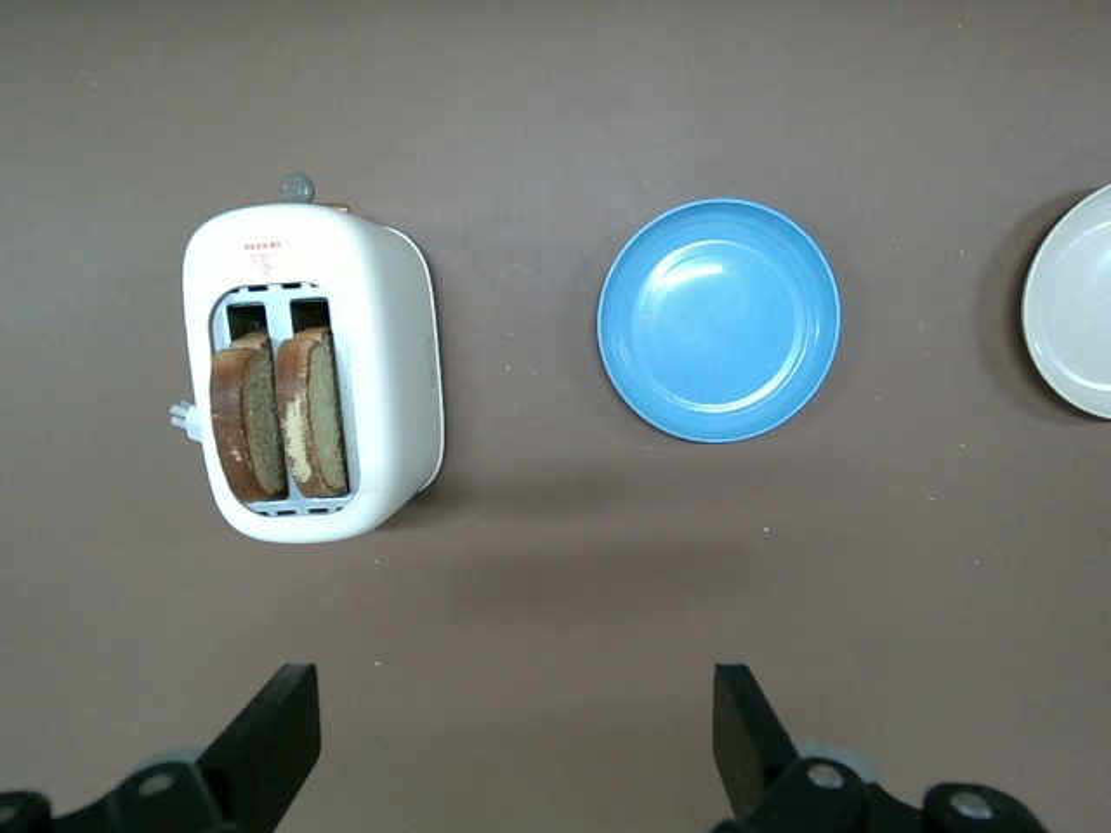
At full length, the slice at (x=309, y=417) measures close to 99 mm.
